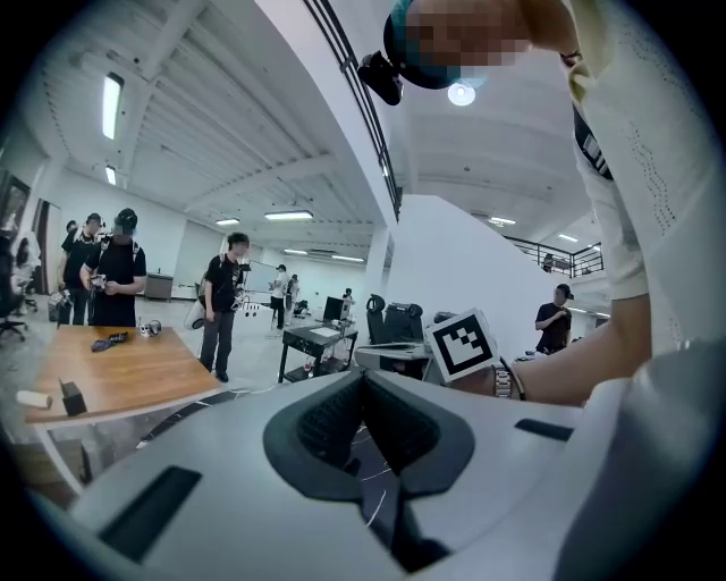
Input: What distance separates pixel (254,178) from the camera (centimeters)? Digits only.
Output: 228.6
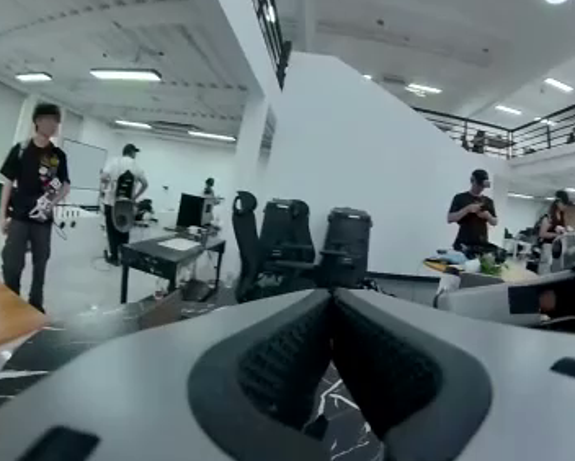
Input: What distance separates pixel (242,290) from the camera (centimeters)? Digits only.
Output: 194.6
